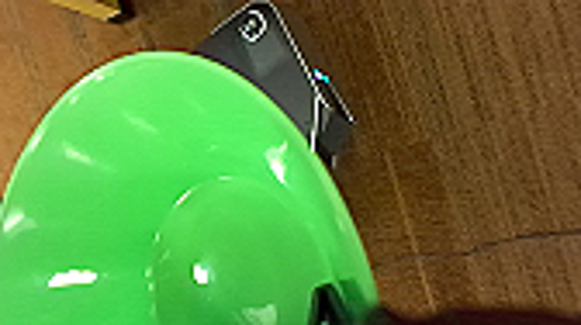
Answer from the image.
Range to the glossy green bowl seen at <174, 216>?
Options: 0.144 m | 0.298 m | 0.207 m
0.207 m
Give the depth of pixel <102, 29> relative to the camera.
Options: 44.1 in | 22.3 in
44.1 in
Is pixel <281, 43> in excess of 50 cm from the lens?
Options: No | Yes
Yes
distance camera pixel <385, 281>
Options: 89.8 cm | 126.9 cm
89.8 cm
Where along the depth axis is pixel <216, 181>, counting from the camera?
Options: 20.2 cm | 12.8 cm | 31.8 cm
20.2 cm
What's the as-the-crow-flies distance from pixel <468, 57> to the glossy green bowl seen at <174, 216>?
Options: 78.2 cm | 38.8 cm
78.2 cm
